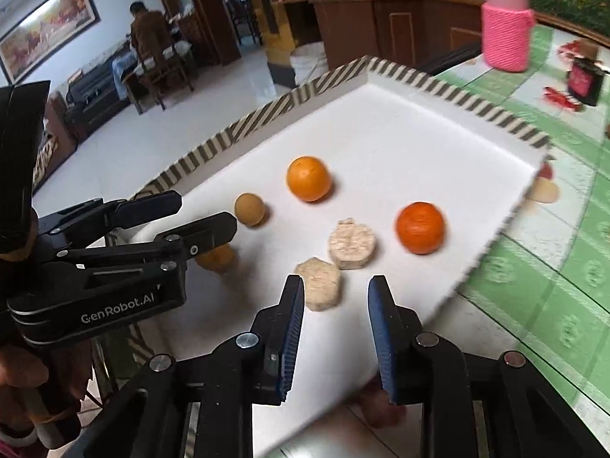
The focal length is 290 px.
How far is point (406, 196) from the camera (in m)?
0.212
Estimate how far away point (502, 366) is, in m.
0.061
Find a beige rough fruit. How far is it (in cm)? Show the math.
Position in the image: (319, 275)
Edges: (312, 257), (329, 308)
Apparent size = sqrt((329 - 312)^2 + (308 - 257)^2) = 54 px
Real size ≈ 3.1 cm
Distance = focal length * real size / apparent size = 290 * 3.1 / 54 = 16.6 cm
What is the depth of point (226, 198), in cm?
23.8
